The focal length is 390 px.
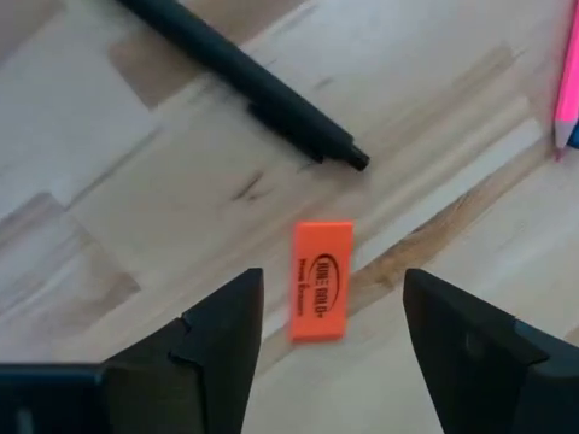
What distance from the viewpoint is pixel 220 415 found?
6.6 centimetres

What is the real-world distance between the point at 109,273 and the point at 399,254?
0.104 metres

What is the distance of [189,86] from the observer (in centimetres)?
12.0

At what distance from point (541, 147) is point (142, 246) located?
15.2 centimetres

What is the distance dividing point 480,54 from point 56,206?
0.149 metres

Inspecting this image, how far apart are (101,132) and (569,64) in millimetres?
163

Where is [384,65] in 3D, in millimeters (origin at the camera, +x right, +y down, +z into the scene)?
(32, -50, 129)

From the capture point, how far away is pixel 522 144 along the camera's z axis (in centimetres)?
14.6

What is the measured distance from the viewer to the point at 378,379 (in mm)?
164

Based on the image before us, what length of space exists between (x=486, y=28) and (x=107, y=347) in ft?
0.565

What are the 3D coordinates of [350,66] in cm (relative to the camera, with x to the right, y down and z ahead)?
(2.0, -4.9, 12.7)

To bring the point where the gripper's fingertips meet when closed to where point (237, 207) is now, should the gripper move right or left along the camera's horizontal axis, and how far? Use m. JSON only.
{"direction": "left", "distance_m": 0.032}

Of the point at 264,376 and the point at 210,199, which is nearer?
the point at 210,199

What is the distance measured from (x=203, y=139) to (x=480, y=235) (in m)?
0.112

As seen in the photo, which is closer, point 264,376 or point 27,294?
point 27,294

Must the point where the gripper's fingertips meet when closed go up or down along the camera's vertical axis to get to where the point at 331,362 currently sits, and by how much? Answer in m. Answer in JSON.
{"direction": "down", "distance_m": 0.039}

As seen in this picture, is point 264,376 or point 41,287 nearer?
point 41,287

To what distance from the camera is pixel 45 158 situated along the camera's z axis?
0.390 feet

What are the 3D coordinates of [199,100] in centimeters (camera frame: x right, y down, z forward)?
(-2.8, -3.6, 12.2)

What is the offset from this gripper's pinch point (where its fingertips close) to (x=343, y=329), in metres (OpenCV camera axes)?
(0.006, 0.023, 0.038)

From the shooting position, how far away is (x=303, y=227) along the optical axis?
135mm

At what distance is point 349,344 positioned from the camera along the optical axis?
156 millimetres

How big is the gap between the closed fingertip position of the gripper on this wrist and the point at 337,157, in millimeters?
45

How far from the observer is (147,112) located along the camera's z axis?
12.1 cm

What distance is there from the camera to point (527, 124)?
14.4 centimetres
